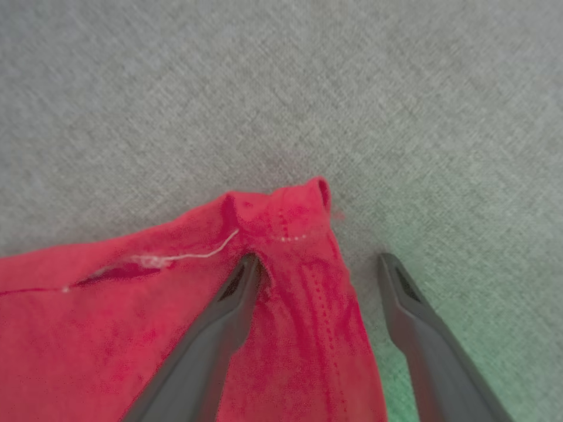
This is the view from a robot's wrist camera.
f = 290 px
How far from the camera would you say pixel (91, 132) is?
11.1cm

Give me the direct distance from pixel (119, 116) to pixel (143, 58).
2.2cm

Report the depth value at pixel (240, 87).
10.6cm

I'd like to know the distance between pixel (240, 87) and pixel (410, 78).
6.1cm

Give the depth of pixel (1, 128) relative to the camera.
11.4cm

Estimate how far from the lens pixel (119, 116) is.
11.0cm

